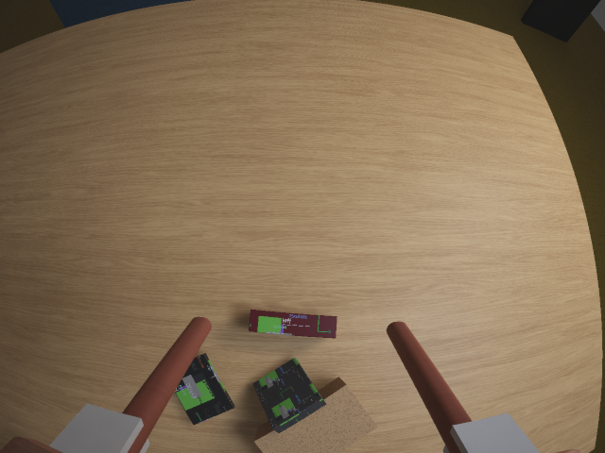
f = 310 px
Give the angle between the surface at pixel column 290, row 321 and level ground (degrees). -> 0 deg
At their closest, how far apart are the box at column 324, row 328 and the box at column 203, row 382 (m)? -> 0.068 meters
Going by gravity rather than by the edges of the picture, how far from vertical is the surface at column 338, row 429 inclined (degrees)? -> 90 deg
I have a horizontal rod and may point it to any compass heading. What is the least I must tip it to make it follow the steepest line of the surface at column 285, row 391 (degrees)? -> 50 deg
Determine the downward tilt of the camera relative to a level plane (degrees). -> 73 deg
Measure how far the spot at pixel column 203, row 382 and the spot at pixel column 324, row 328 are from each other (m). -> 0.168 meters
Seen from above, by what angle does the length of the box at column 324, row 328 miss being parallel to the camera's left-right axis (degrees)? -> 4 deg
